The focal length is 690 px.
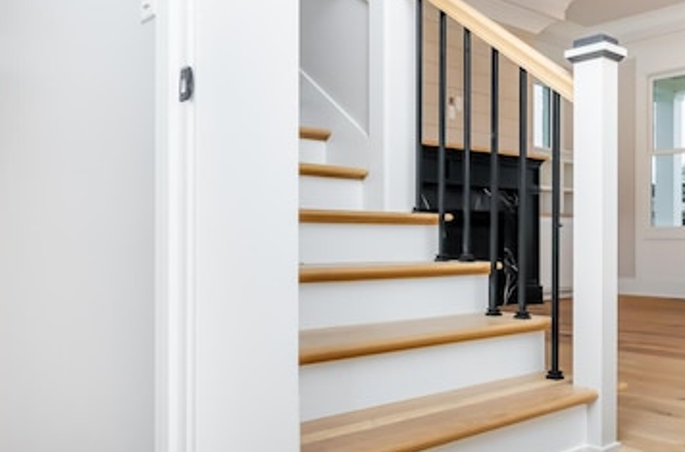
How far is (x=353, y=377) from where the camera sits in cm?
161

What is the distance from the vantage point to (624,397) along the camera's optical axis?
2.47 metres

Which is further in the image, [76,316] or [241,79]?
[76,316]

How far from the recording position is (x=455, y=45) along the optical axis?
18.1 ft

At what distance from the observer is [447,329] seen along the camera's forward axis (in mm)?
1873

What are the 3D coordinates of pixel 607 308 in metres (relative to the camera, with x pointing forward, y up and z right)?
(1.89, -0.22, 0.70)

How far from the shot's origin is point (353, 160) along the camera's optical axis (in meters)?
2.70

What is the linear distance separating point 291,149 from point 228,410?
1.51ft

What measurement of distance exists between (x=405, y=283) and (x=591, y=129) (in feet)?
2.13

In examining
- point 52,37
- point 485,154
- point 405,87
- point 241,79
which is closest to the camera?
point 241,79

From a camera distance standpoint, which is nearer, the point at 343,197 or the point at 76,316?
the point at 76,316

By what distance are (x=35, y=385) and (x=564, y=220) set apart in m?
5.37

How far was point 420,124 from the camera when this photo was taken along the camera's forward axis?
2661 mm

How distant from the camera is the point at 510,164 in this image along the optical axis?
489 centimetres

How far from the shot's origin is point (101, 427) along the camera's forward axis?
157cm

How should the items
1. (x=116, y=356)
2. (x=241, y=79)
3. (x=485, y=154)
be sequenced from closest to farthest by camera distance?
(x=241, y=79), (x=116, y=356), (x=485, y=154)

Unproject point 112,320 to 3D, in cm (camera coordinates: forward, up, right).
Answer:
(153, -22, -53)

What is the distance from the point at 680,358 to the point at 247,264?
9.18 feet

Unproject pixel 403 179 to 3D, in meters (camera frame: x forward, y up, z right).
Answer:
(2.66, 0.17, 0.22)

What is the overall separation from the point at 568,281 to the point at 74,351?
5657 millimetres

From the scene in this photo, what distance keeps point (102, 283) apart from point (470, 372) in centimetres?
101

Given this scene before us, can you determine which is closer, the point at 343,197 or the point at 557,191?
the point at 557,191

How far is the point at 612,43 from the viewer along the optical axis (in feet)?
6.19
